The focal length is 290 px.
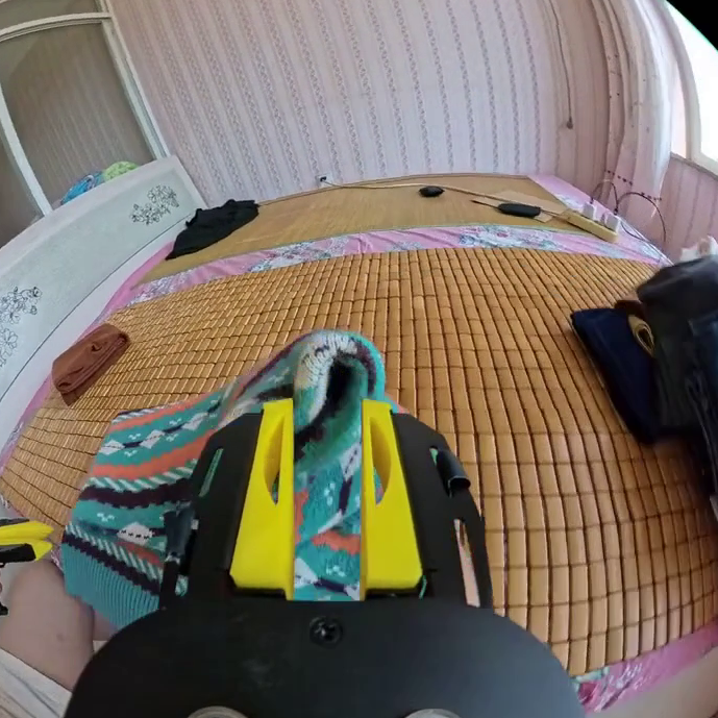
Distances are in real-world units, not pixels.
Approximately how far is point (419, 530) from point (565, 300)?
24.64 inches

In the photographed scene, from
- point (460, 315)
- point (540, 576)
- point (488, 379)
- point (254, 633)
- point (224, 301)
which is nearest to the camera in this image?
point (254, 633)

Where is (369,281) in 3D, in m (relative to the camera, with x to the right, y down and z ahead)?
(0.025, -0.173, 0.651)

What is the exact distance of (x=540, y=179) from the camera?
1.287m

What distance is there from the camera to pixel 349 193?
1.360 metres

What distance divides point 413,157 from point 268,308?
1.428 meters

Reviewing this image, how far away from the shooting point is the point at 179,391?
0.498m

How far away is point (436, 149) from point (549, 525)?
182.4 centimetres

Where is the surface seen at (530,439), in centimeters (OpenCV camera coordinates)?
(21.8, 9.3, 32.5)

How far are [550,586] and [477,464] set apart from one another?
0.160 metres

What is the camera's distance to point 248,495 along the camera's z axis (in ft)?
0.228

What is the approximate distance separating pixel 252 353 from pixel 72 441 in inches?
19.74

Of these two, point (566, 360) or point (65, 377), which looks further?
point (65, 377)

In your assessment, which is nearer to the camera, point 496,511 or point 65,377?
point 496,511

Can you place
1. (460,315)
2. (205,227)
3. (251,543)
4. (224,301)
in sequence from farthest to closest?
(205,227)
(224,301)
(460,315)
(251,543)

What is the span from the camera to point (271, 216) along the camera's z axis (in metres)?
1.323

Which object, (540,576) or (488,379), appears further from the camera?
(488,379)

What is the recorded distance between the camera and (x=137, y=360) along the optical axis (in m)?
0.624

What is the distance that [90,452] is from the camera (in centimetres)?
41.6

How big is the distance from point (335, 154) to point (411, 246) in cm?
117.3

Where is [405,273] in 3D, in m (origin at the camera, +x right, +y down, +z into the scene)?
(0.108, -0.195, 0.656)

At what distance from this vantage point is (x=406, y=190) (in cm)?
124.1

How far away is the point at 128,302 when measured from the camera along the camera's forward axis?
0.974 m
